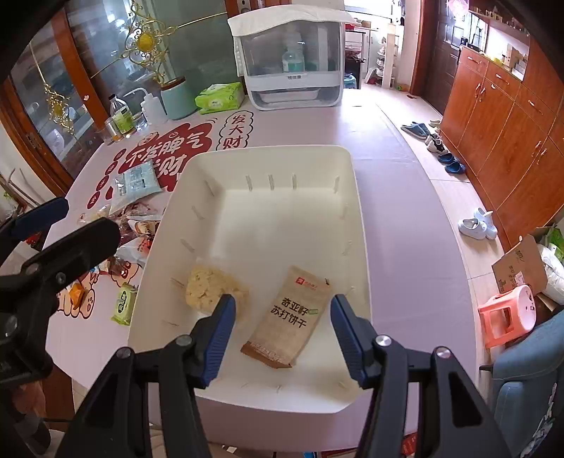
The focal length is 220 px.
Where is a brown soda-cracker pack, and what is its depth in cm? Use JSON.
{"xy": [290, 322], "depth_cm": 23.4}
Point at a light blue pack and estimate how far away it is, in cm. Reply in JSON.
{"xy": [135, 181], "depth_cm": 37.8}
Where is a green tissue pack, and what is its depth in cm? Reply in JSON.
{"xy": [220, 96], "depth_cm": 49.2}
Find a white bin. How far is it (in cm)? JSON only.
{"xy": [363, 246], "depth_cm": 19.4}
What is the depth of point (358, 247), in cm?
21.2
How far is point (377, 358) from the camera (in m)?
0.067
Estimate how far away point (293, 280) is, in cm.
26.1
